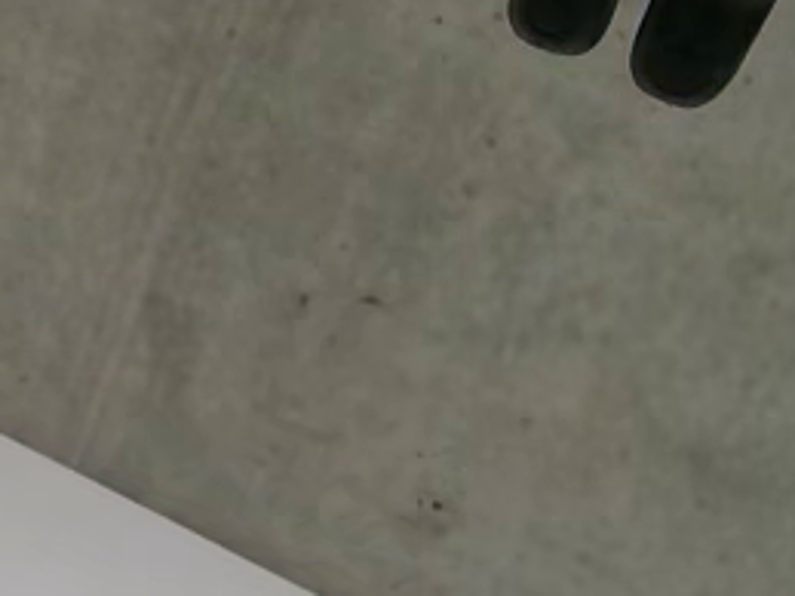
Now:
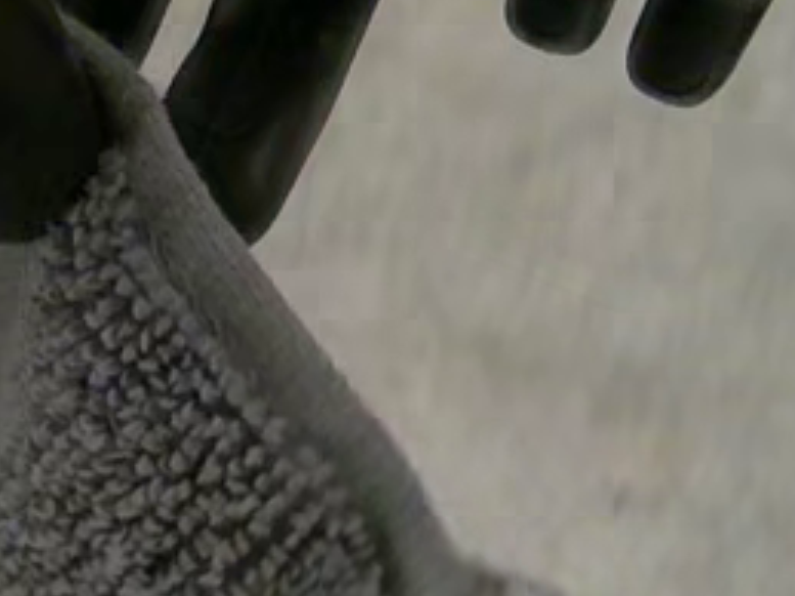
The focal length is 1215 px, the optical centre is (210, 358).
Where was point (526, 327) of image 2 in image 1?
[742, 440]
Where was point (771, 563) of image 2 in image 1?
out of view
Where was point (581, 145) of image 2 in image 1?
out of view
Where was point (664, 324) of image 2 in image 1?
out of view
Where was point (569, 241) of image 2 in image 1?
out of view
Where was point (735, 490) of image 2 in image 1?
out of view
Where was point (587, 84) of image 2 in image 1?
out of view
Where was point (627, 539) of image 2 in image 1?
out of view
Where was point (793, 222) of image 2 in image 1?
out of view
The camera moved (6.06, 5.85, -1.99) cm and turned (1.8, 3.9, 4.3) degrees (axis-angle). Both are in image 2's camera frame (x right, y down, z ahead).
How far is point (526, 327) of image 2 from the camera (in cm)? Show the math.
In image 1: (742, 440)
Lens distortion: small
Corrected for the turn = (742, 440) rotated by (-1.8, -3.9, -4.3) degrees = (653, 440)
Disparity in x = 653 − 526 = 127 px
Pixels from centre = 653 − 210 = 443 px
Depth = (focal length × move right − pixels from centre × move ahead) / disparity = (1215 × 6.06 − 443 × (-1.99)) / 127 = (7362.9 − (-881.57)) / 127 = 8244.47 / 127 = 64.9 cm
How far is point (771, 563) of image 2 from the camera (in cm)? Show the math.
In image 1: out of view, so can't triangulate
Estimated depth ≈ 61.5 cm
